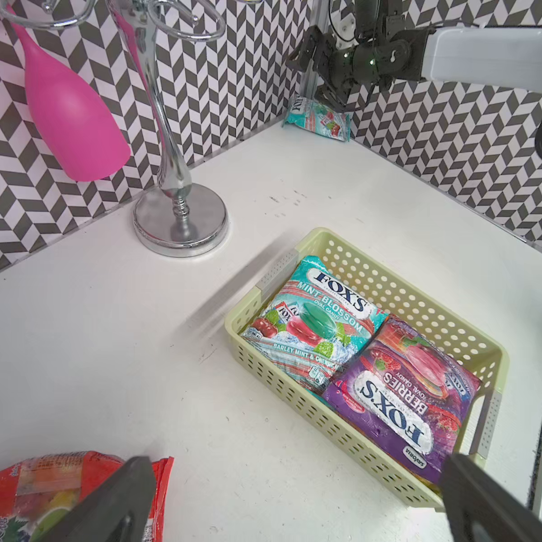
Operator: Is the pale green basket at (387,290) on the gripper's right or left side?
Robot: right
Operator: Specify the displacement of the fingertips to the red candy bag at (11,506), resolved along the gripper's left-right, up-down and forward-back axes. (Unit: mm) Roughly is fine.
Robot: left by 221mm, then down by 172mm, then forward by 83mm
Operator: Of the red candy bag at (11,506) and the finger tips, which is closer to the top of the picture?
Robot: the finger tips
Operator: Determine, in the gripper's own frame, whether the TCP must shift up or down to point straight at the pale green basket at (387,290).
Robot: down
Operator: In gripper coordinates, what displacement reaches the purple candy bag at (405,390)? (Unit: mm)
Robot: right by 137mm, then down by 155mm, then forward by 189mm
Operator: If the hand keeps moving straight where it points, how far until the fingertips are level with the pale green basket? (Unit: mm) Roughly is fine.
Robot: 317mm
